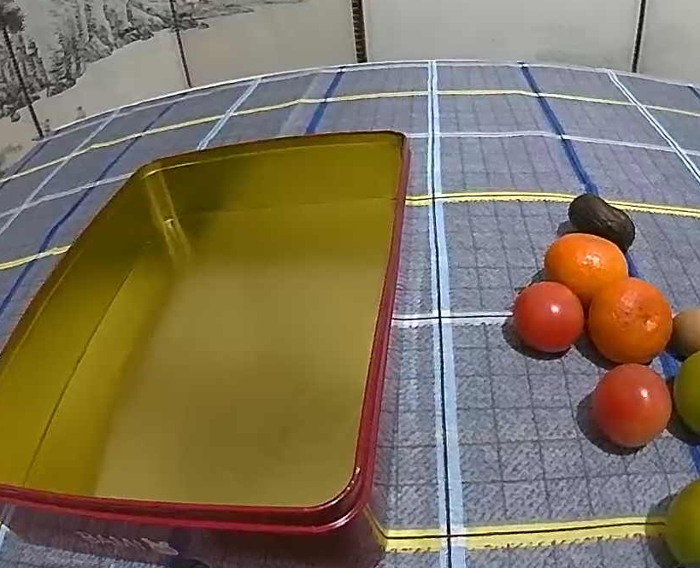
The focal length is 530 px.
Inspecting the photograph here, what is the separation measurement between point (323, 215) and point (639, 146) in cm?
26.5

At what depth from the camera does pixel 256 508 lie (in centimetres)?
12.8

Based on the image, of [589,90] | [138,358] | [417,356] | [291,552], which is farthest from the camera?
[589,90]

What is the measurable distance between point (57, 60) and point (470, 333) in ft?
4.534

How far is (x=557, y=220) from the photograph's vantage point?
0.297 metres

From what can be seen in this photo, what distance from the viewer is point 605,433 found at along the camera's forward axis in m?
0.171

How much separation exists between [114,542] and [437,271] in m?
0.199

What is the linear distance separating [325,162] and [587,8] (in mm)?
748

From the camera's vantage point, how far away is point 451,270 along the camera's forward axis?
0.272 metres

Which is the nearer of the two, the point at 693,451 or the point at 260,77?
the point at 693,451

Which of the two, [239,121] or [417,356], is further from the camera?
[239,121]

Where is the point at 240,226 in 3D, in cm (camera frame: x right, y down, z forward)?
(-7.1, -3.9, 33.5)

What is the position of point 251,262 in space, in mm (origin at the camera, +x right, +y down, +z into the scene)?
(-57, -14, 303)

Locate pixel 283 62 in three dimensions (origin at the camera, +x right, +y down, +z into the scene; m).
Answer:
(-0.147, -0.456, 1.005)

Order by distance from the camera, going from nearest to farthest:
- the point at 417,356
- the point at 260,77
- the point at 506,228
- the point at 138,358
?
the point at 417,356 → the point at 138,358 → the point at 506,228 → the point at 260,77

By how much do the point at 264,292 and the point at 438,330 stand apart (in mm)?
97

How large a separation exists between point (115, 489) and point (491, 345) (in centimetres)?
17.8

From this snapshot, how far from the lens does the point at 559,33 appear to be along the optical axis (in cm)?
81.7

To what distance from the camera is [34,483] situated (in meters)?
0.200

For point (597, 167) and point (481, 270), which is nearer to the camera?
point (481, 270)

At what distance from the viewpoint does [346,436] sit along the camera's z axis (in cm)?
20.2

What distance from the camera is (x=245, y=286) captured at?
0.286 meters

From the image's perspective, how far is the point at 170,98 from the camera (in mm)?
632
